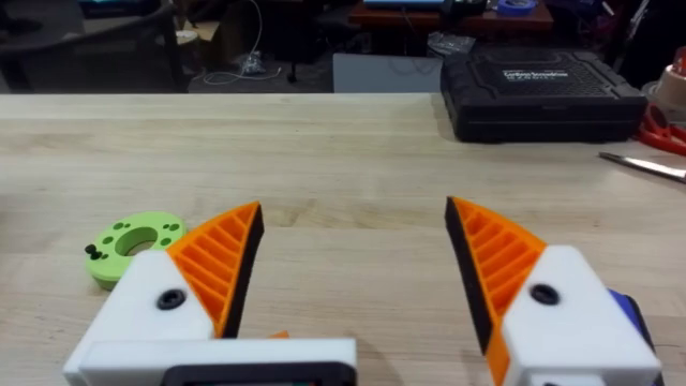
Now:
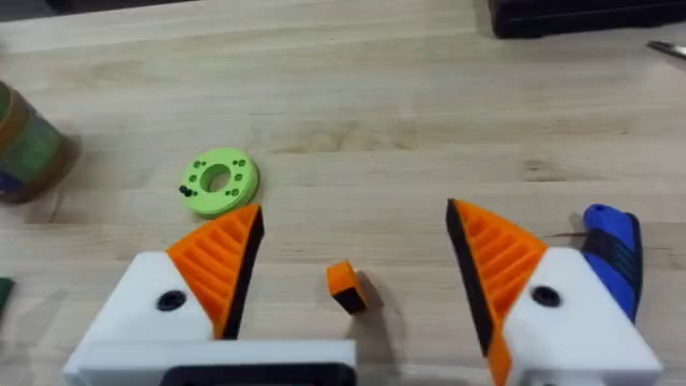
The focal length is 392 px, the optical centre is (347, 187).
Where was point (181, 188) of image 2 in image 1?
[89, 248]
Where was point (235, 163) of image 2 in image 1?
[166, 227]
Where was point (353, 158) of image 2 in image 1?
[307, 234]
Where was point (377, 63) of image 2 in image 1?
[341, 153]
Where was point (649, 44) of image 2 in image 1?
[599, 155]
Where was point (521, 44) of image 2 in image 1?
[482, 147]
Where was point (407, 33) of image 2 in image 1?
[372, 132]
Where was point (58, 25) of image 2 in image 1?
[13, 100]
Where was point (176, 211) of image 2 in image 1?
[72, 280]
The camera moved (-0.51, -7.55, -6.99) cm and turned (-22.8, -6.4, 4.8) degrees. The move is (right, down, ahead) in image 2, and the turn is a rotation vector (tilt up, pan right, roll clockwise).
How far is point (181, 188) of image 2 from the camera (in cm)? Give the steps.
Same point in image 1: (89, 248)
Lens distortion: small
Without the rotation = (89, 248) rotated by (22.8, 6.4, -4.8) degrees = (145, 110)
Parallax in y = 110 − 188 = -78 px
Pixels from centre = 110 − 187 = -77 px
Depth = (focal length × move down − pixels from centre × move ahead) ÷ parallax = (392 × (-7.55) − (-77) × (-6.99)) ÷ (-78) = (-2959.6 − 538.23) ÷ (-78) = -3497.83 ÷ (-78) = 44.8 cm
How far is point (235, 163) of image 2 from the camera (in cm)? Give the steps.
Same point in image 1: (166, 227)
Lens distortion: small
Without the rotation = (166, 227) rotated by (22.8, 6.4, -4.8) degrees = (210, 83)
Parallax in y = 83 − 163 = -80 px
Pixels from centre = 83 − 187 = -104 px
Depth = (focal length × move down − pixels from centre × move ahead) ÷ parallax = (392 × (-7.55) − (-104) × (-6.99)) ÷ (-80) = (-2959.6 − 726.96) ÷ (-80) = -3686.56 ÷ (-80) = 46.1 cm
